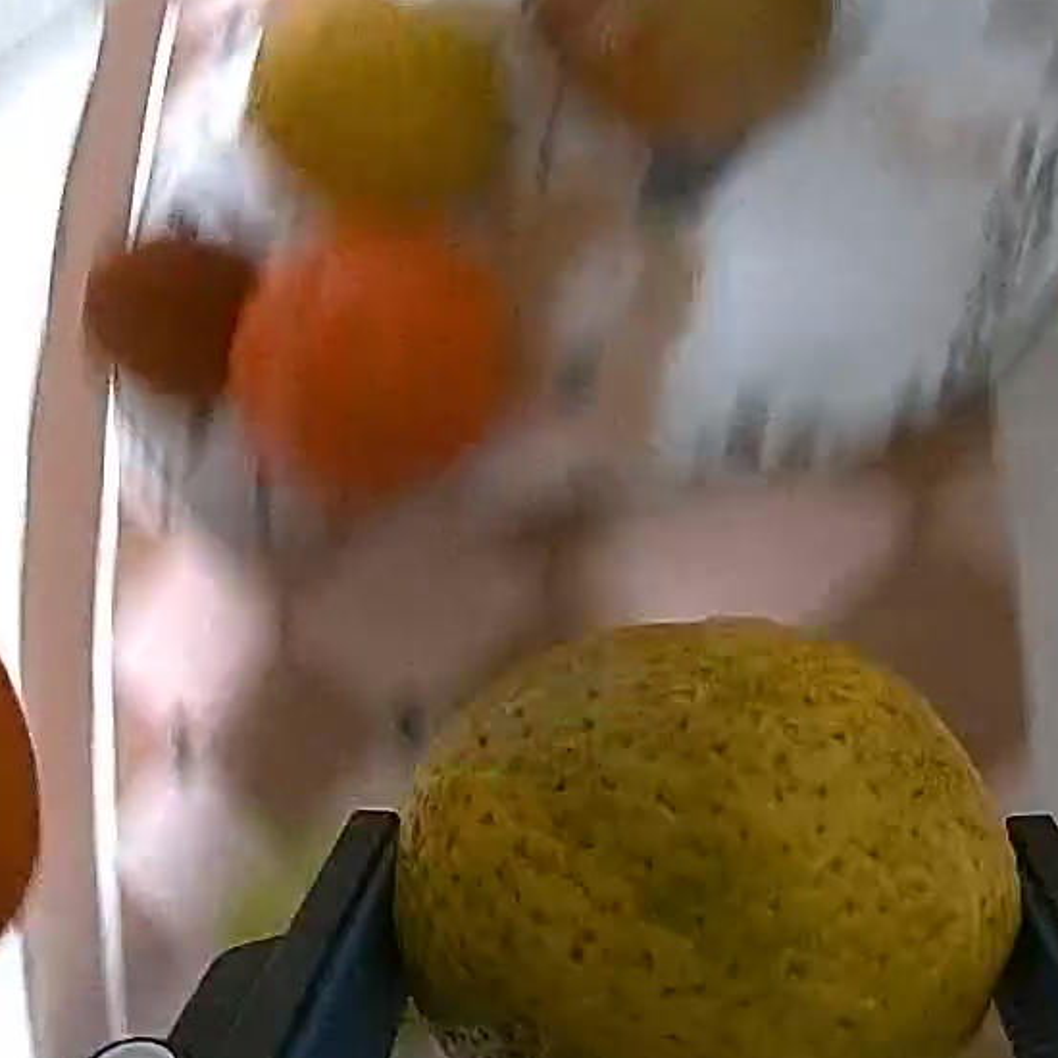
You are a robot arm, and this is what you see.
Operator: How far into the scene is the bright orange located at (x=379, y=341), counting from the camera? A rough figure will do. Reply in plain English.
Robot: The camera depth at the bright orange located at (x=379, y=341) is 24 cm.
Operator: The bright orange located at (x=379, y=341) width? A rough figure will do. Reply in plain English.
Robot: The bright orange located at (x=379, y=341) is approximately 6 cm in width.
